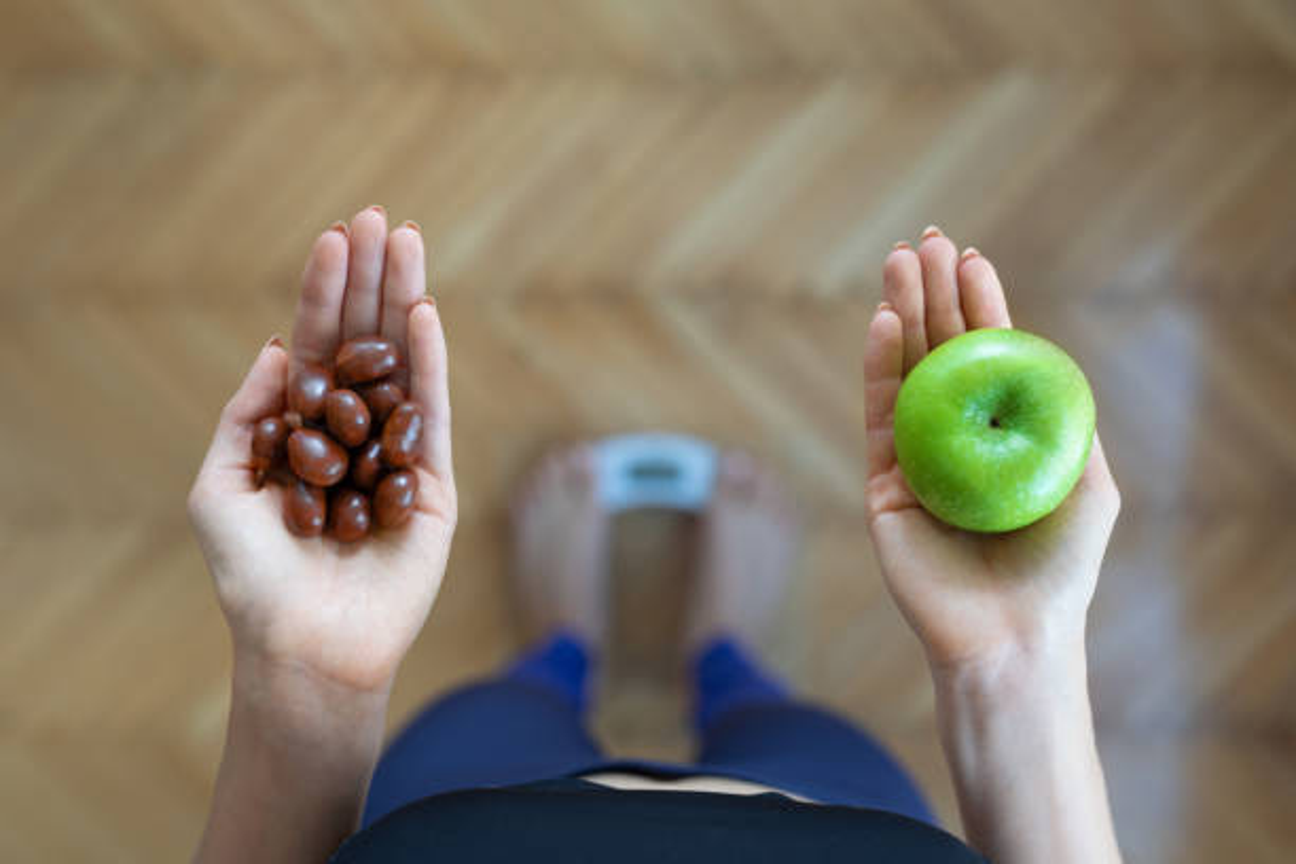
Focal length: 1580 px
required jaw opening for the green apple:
78 mm
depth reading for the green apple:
596 mm
